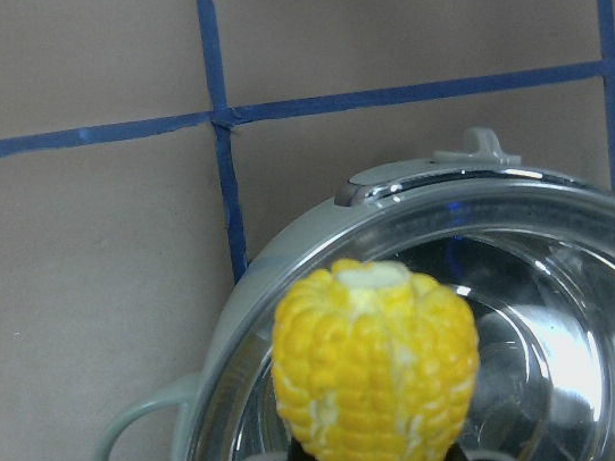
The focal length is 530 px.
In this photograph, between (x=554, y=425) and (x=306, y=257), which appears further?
(x=554, y=425)

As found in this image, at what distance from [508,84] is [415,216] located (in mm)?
175

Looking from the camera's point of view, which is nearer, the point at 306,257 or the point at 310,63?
the point at 306,257

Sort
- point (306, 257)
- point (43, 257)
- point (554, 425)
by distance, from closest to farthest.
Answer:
point (306, 257), point (554, 425), point (43, 257)

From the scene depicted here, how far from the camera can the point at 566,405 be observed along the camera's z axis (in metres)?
0.289

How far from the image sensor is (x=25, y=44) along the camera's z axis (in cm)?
30.4

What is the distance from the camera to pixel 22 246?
31.1cm

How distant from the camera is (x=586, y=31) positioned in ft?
1.045

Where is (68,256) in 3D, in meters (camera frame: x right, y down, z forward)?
(-0.140, 0.015, 0.313)

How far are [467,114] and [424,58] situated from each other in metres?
0.042

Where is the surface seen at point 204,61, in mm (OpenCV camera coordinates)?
(-60, -98, 309)

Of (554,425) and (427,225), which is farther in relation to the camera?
(554,425)

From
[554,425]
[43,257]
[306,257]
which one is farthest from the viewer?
[43,257]

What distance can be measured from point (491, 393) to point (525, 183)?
0.158 m

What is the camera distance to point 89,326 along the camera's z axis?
316 millimetres

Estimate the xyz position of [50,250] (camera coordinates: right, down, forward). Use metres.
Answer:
(-0.150, 0.012, 0.312)

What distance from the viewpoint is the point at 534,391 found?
0.295 metres

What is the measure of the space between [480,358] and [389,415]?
20.1 centimetres

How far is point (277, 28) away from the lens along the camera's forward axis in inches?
12.19

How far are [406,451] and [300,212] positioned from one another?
0.690 ft

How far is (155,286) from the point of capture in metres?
0.317

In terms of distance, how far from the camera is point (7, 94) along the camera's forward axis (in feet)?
1.001
